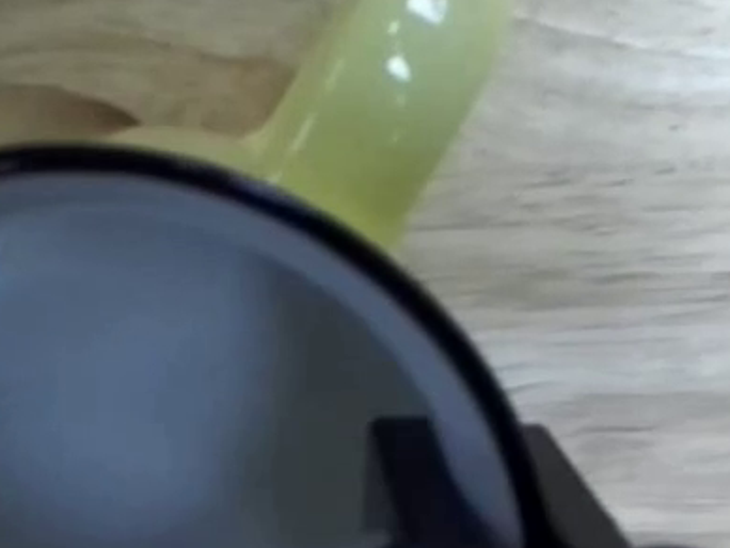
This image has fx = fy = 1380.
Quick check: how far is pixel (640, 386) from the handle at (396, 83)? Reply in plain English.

Looks like 6.8 cm.

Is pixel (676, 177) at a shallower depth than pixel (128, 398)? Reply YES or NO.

NO

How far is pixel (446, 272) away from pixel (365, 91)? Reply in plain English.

It comes to 3.6 cm.

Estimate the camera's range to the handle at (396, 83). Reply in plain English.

21.3 cm.

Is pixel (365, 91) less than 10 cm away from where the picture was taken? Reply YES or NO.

NO

